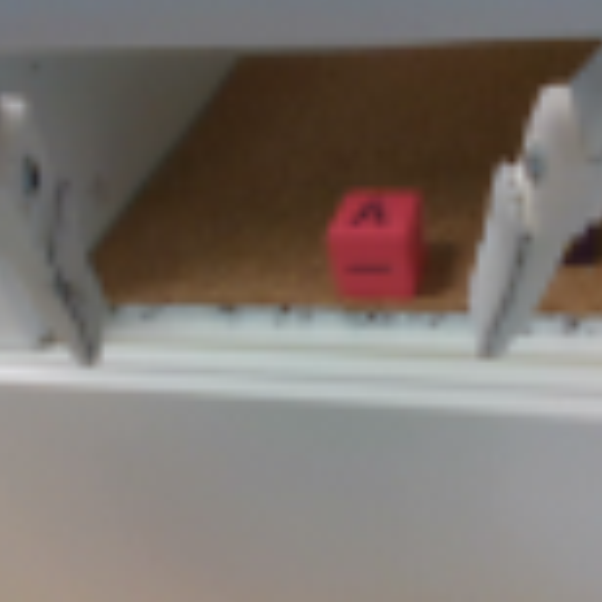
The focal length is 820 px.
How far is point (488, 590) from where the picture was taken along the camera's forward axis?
0.376 meters

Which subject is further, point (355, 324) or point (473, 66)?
point (473, 66)

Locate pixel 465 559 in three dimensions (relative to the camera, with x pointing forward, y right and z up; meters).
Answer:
(0.367, 0.073, -0.115)

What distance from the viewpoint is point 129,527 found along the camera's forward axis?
41.6 centimetres

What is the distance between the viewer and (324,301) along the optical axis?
1.189ft

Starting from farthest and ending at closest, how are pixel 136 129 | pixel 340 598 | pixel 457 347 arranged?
1. pixel 136 129
2. pixel 340 598
3. pixel 457 347

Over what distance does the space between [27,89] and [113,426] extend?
16.0 cm

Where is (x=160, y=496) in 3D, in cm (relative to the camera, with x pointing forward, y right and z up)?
(39.4, -6.7, -9.4)

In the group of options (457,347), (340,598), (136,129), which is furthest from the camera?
(136,129)

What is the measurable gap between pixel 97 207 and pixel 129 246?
0.096ft

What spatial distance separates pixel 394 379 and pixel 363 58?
1.056 ft

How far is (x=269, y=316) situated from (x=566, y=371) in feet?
0.438

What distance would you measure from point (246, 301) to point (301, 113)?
19.8 centimetres

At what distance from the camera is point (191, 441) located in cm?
36.6

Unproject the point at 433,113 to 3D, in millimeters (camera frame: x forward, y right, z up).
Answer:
(495, 80, 113)

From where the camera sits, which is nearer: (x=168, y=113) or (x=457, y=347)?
(x=457, y=347)

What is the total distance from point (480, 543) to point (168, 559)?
162 mm

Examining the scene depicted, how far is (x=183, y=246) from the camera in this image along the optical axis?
42.4cm

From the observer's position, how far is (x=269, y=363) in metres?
0.355

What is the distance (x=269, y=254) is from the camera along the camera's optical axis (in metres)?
0.402

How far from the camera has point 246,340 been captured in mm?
370

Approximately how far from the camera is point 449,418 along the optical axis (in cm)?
32.0
